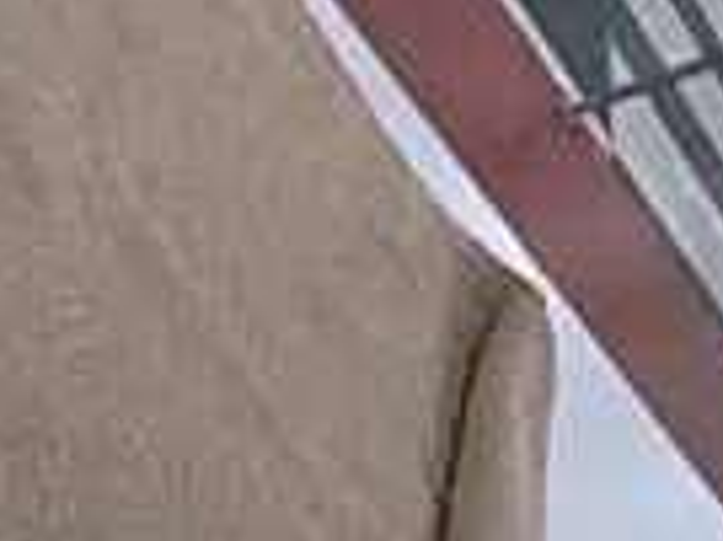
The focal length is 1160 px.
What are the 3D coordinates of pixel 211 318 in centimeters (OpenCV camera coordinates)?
(-4.6, 1.5, 35.8)

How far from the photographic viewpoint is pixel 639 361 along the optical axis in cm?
342.5

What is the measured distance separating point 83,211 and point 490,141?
8.766 ft

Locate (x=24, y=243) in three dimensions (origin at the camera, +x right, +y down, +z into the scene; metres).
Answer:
(-0.088, -0.007, 0.297)

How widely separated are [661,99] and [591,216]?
50.60 inches

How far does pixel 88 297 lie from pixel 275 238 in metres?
0.10

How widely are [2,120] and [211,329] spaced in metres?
0.10

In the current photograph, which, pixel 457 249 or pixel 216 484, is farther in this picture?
pixel 457 249

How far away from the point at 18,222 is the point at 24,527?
0.08 meters

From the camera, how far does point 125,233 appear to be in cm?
33.3

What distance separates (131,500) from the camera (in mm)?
311

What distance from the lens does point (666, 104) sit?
4615 millimetres

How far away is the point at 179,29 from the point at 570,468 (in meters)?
0.28

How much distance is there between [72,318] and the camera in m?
0.31

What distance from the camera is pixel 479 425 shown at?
45.7 centimetres

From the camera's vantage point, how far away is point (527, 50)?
3443 mm

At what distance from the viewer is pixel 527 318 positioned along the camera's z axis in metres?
0.50

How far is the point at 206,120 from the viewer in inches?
15.01

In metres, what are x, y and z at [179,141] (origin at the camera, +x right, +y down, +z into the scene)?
(-0.058, -0.041, 0.366)
